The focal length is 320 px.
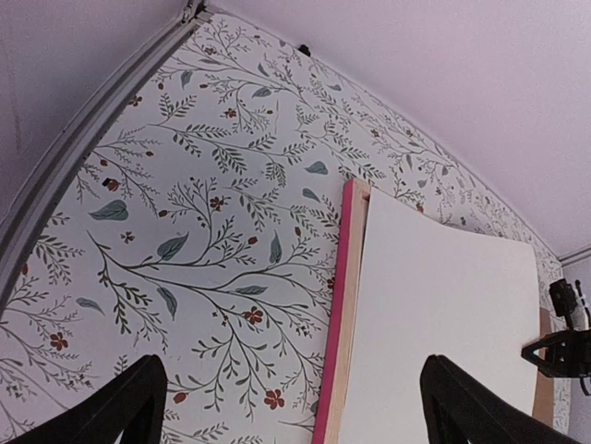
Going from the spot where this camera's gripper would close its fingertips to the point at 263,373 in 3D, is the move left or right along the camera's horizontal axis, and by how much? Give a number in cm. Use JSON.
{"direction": "left", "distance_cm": 2.5}

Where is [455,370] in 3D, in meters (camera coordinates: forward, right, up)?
(0.077, 0.048, -0.045)

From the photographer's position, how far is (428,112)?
509 millimetres

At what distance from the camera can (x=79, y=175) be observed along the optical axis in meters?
0.230

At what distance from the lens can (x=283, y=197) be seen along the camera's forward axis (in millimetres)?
323

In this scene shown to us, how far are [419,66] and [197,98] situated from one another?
0.353m

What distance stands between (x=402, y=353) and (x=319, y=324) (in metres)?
0.108

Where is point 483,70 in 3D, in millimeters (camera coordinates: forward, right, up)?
(412, 312, 240)

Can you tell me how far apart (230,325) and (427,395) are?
18.7 centimetres

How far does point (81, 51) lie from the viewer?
8.83 inches

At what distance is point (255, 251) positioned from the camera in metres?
0.284

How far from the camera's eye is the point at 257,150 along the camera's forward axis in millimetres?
330

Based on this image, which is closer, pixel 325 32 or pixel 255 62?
pixel 255 62

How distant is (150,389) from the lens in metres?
0.082

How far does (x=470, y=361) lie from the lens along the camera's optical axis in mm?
318

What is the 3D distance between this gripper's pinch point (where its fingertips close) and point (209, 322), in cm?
16.5

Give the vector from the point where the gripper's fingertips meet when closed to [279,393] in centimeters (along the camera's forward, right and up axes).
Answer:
(14.7, -1.2, -9.8)

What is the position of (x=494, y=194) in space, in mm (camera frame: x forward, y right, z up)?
(593, 442, 50)

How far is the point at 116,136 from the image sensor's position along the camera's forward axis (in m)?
0.260

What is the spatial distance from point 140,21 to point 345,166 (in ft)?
1.046

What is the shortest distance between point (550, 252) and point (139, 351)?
990mm

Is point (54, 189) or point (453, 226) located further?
point (453, 226)

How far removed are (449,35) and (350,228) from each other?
34.3 centimetres

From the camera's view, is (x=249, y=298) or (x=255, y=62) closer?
(x=249, y=298)

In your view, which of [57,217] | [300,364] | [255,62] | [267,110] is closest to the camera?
[57,217]

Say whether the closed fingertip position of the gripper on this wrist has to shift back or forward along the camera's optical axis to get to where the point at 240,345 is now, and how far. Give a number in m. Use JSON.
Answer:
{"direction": "forward", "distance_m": 0.150}

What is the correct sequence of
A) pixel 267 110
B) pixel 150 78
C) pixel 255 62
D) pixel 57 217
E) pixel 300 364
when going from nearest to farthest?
pixel 57 217 < pixel 300 364 < pixel 150 78 < pixel 267 110 < pixel 255 62
